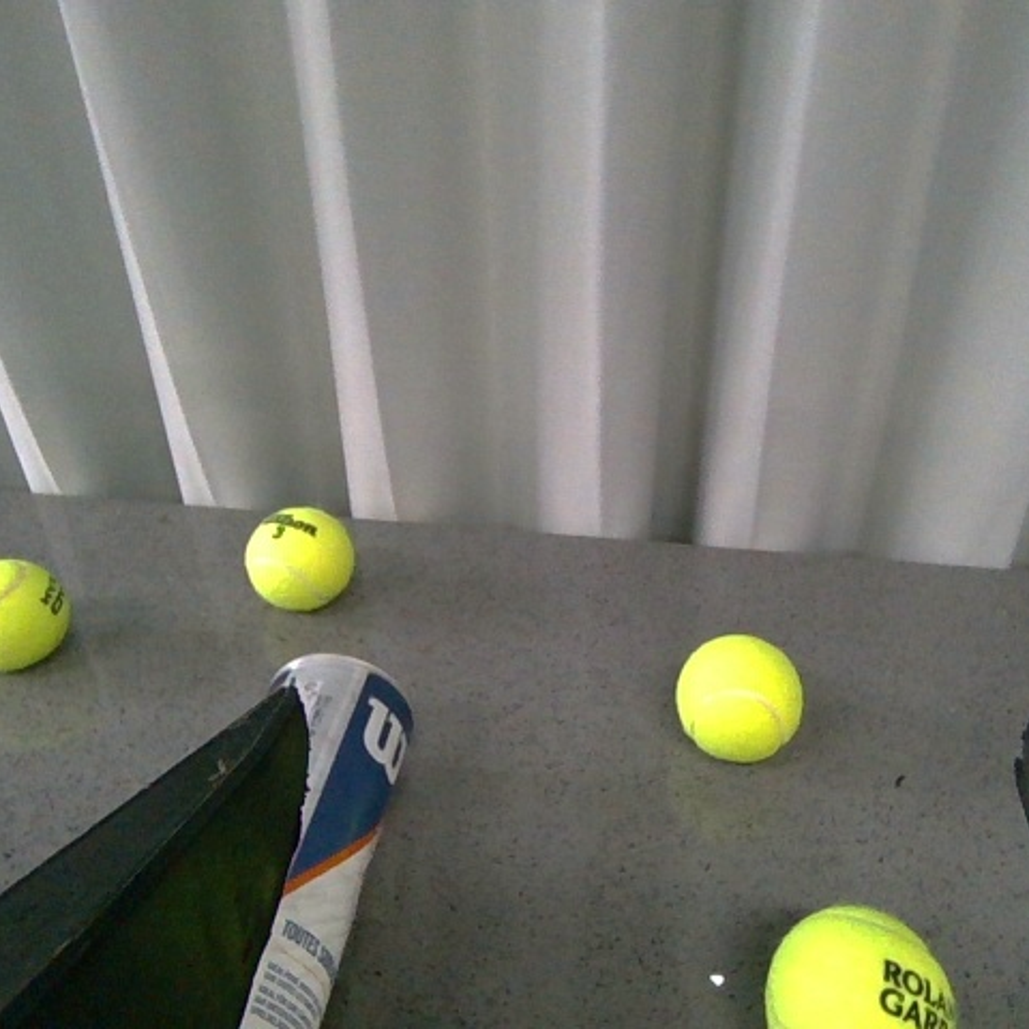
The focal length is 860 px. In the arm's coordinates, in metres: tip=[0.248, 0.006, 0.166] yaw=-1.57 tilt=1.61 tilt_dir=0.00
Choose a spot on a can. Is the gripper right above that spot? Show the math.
Can: at (333, 839)
Spot straight below the gripper: below the picture
Offset right in the picture ≈ -0.114 m
Offset up in the picture ≈ 0.172 m
Picture right, in the arm's axes = (cos(yaw), sin(yaw)) = (cos(-1.57), sin(-1.57)) = (0.001, -1.000)
Picture up, in the arm's axes = (-sin(yaw), cos(yaw)) = (1.000, 0.001)
Move = offset right × picture right + offset up × picture up = -0.114 × (0.001, -1.000) + 0.172 × (1.000, 0.001) = (0.172, 0.114) m
Target = tip + move = (0.248, 0.006) + (0.172, 0.114) = (0.420, 0.120) m
Length of the move = √(0.172² + 0.114²) = 0.206 m
Lined up (within 0.02 m)? 0.206 ≥ 0.02, so no
